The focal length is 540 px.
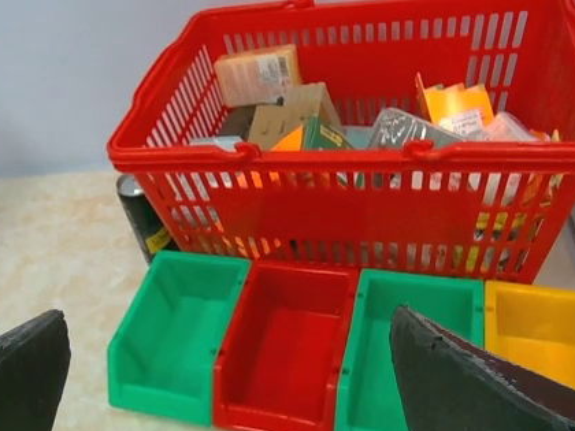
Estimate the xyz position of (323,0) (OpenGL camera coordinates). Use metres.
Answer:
(0.046, 0.278, -0.715)

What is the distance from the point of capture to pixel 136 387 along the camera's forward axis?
54.1 cm

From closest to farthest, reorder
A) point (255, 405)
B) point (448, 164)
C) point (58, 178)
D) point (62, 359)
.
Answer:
point (62, 359) → point (448, 164) → point (255, 405) → point (58, 178)

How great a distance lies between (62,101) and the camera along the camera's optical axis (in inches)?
33.29

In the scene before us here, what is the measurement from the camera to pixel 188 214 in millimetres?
575

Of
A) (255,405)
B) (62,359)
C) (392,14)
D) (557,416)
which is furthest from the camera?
(392,14)

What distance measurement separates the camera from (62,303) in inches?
27.69

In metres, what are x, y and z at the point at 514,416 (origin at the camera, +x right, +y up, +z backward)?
(0.036, -0.032, -0.085)

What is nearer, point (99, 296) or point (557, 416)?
point (557, 416)

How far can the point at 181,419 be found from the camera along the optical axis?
52.9cm

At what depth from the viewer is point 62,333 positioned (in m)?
0.14

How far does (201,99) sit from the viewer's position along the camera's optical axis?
70.6 cm

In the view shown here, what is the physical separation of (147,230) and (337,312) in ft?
0.82

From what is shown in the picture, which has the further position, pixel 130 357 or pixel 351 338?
pixel 130 357

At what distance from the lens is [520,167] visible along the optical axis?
1.433 ft

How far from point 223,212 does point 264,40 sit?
28.6 cm

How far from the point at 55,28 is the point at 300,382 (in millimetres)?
601

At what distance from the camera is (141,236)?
658 millimetres

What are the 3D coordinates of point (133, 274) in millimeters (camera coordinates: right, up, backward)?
(-213, -81, -724)

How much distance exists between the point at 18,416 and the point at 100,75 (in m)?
0.78

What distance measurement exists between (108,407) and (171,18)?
0.52m

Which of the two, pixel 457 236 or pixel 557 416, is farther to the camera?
pixel 457 236

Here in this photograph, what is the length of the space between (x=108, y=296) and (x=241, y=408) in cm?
28.5
